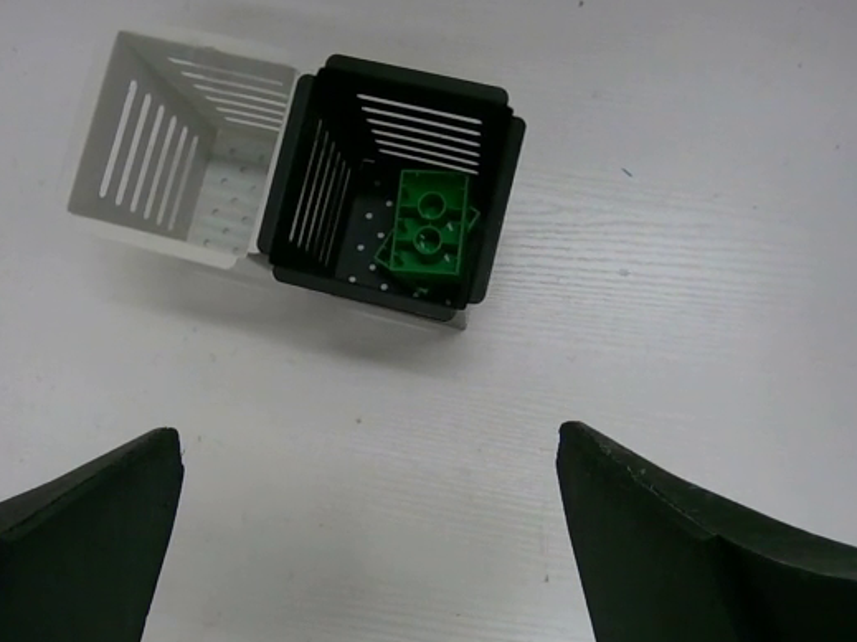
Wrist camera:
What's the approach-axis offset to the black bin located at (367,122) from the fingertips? approx. 17.5 cm
